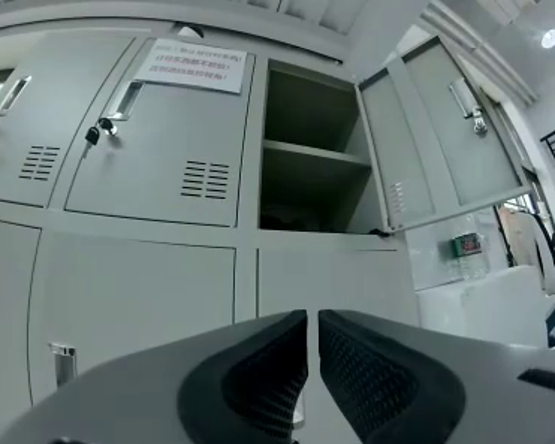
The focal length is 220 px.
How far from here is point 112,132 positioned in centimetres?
31.8

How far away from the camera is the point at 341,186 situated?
0.622 m

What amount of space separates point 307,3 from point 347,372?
174.6cm

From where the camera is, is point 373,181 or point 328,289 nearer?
point 328,289

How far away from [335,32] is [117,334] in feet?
6.012

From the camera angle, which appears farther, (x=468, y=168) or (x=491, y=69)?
(x=491, y=69)

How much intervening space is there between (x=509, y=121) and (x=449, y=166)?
20.018 ft

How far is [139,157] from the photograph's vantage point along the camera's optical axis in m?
0.324

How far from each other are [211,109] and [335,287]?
1.232ft

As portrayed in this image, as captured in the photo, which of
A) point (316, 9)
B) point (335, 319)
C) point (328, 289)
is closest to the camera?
point (335, 319)

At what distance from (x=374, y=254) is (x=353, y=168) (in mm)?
246

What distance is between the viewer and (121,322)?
25.6cm

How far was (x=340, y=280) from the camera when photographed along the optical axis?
0.346 metres

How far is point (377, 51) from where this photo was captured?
1127 millimetres

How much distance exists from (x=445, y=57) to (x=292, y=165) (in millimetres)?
431

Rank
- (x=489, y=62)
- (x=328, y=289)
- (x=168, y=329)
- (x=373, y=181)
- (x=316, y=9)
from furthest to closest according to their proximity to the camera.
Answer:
(x=489, y=62), (x=316, y=9), (x=373, y=181), (x=328, y=289), (x=168, y=329)

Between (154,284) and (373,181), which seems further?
(373,181)

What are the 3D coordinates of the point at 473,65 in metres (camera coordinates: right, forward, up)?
(3.750, 2.797, 3.057)

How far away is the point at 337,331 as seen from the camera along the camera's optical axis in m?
0.093

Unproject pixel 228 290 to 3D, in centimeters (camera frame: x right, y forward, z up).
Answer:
(-6.7, 30.3, -9.3)

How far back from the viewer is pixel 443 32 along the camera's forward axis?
96.05 inches

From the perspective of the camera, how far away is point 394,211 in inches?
15.70

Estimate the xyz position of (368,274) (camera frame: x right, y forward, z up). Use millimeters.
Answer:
(153, 362, -92)
